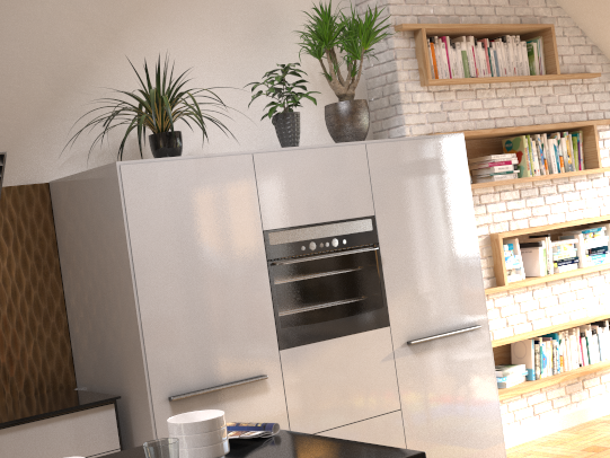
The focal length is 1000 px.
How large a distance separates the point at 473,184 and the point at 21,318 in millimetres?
3019

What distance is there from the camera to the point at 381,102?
252 inches

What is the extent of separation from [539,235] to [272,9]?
8.18ft

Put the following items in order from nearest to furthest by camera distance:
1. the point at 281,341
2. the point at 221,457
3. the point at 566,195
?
1. the point at 221,457
2. the point at 281,341
3. the point at 566,195

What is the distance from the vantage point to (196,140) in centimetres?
567

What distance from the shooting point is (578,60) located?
7.34 metres

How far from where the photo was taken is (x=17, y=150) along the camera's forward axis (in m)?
5.00

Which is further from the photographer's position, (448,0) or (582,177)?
(582,177)

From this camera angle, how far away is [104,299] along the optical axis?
473 cm

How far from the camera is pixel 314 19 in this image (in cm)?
600

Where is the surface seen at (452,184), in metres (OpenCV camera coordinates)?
(0.83, -0.25, 5.77)

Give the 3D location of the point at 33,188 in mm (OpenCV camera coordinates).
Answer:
(-1396, -207, 5040)

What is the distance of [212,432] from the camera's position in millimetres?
2989

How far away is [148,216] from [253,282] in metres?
0.65

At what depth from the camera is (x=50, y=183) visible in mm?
5081

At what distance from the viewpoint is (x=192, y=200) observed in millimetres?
4706

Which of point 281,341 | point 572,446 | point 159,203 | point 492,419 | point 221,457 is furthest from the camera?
point 572,446

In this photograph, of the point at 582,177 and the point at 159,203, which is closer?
the point at 159,203

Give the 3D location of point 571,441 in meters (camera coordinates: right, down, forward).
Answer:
(1.69, 1.36, 6.53)

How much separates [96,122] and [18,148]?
474 mm

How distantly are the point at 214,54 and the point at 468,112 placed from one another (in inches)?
70.8

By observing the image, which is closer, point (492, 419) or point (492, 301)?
point (492, 419)

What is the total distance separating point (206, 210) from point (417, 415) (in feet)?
5.57
